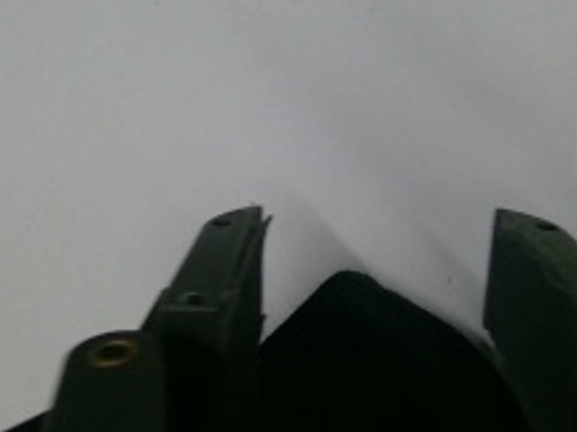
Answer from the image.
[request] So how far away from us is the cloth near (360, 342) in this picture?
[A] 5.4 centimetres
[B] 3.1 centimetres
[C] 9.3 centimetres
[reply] C
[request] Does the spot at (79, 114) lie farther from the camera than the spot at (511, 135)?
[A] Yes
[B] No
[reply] A
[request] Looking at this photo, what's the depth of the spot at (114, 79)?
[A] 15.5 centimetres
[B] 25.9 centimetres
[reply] A
